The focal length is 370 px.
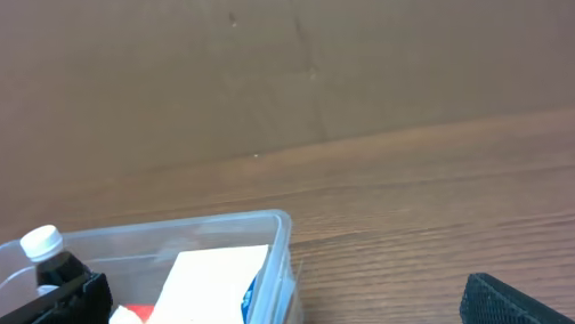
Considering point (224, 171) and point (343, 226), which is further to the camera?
point (224, 171)

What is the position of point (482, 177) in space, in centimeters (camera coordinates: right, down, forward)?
(23.0, 1.8, 44.0)

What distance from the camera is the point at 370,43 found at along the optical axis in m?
0.549

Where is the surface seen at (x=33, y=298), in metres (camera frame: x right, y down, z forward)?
(-0.262, 0.141, 0.375)

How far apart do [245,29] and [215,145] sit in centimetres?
22.1

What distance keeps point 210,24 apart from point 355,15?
0.224 meters

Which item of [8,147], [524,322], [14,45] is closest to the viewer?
[524,322]

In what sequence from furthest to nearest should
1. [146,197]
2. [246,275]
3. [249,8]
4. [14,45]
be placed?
[14,45]
[146,197]
[249,8]
[246,275]

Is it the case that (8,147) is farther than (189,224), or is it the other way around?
(8,147)

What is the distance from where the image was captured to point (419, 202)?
427 millimetres

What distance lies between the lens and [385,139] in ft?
1.938

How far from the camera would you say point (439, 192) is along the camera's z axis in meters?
0.435

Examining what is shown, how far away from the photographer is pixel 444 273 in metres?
0.328

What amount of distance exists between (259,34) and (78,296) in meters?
0.541

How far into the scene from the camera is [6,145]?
0.788m

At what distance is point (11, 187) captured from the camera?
33.42 inches

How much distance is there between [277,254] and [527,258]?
0.222m

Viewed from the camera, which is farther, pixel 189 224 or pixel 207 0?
pixel 207 0

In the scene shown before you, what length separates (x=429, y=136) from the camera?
565 mm

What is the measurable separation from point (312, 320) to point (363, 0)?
1.399 ft

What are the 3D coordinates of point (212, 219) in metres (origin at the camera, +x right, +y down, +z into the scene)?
(-0.065, 0.050, 0.320)

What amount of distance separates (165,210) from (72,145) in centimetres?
33.7

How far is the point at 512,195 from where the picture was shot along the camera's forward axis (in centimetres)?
39.7
